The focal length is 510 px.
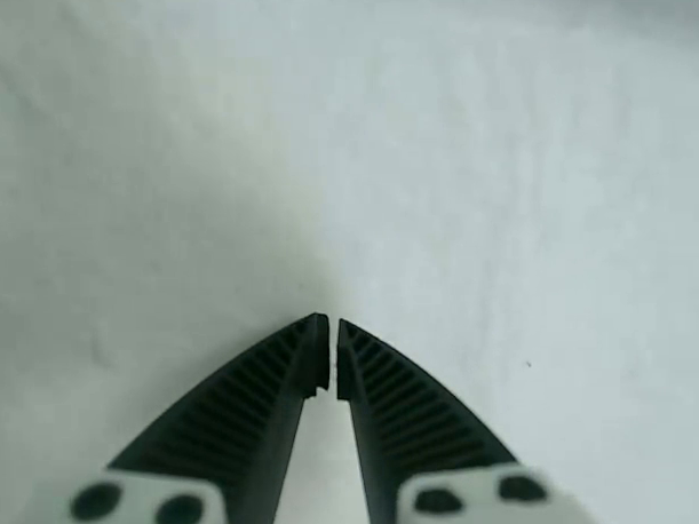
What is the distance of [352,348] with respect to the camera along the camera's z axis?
0.111 metres

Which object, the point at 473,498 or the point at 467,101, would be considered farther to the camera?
the point at 467,101

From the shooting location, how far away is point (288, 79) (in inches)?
4.57

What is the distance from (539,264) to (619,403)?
4.3 cm

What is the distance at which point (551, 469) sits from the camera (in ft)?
0.438

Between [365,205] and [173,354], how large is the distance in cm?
5.8

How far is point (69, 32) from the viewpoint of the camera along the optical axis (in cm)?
11.2

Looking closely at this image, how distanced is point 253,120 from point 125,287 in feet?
0.159

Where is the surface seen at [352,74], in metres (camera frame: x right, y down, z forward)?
(0.001, -0.042, 0.117)

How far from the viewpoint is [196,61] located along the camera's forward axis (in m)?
0.114

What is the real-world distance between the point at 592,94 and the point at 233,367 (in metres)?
0.102

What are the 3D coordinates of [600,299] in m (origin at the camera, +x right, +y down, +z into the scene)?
(0.062, 0.009, 0.128)

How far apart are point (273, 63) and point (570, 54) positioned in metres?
0.068

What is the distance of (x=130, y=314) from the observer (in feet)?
0.398

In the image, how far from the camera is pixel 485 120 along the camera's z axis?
12.0 cm

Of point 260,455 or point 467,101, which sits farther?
point 467,101

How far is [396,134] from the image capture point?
0.392 feet

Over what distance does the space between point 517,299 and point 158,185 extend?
8.9cm

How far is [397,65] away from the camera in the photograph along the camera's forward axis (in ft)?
0.385

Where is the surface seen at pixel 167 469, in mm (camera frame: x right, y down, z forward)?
(-28, 32, 81)
